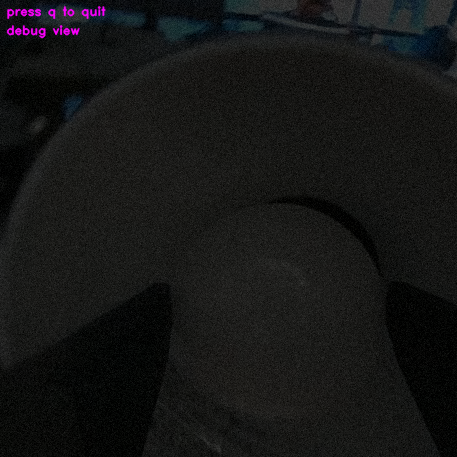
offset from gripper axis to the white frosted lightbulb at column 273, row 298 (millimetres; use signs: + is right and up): (-3, +3)
